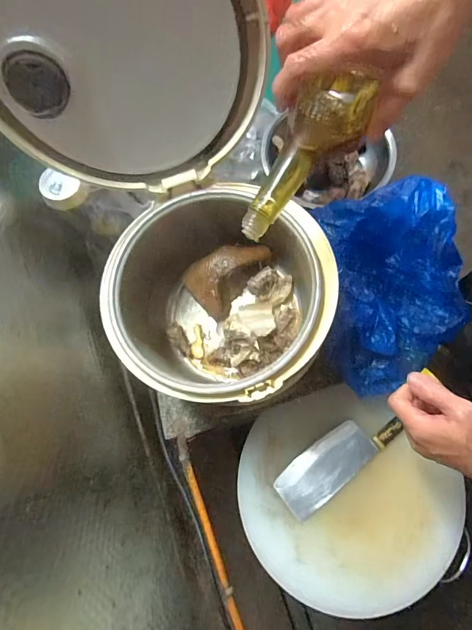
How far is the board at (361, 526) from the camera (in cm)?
63.1
